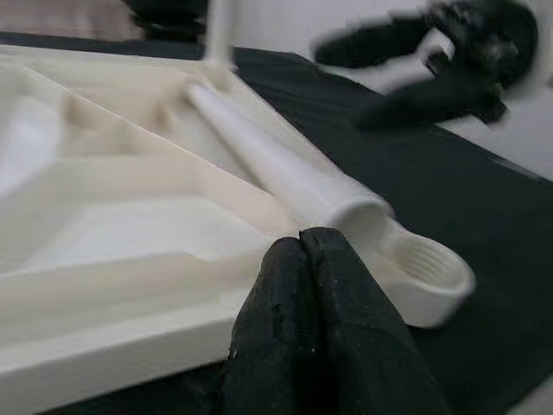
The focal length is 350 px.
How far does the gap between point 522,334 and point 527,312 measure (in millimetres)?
26

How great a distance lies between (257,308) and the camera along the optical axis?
67mm

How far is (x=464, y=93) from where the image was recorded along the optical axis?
18.2cm

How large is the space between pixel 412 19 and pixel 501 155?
0.47 metres

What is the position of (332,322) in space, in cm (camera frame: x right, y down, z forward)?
(0.9, 2.0, 6.2)

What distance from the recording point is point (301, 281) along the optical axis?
0.07 metres

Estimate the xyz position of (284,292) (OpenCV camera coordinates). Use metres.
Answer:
(0.001, 0.016, 0.067)

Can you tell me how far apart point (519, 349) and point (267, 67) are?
0.71m

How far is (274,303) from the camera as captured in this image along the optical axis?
0.07 metres

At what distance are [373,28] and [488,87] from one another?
8.1 cm

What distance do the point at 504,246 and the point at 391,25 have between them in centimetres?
24.2

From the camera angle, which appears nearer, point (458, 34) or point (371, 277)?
point (371, 277)

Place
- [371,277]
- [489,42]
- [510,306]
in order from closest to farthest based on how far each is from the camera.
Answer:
[371,277] < [489,42] < [510,306]

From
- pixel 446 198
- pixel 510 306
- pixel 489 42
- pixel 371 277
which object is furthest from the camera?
pixel 446 198

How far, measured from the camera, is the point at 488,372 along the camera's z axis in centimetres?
21.9

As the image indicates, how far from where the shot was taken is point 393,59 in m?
0.24

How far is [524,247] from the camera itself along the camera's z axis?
1.136 ft

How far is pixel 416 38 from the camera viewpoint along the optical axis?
230mm

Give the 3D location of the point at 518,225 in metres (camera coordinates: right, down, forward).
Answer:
(0.263, 0.021, 0.386)

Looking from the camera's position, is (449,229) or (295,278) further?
(449,229)

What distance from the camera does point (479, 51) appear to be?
192mm

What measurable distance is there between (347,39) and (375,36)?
0.059ft

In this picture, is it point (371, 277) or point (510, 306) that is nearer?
point (371, 277)
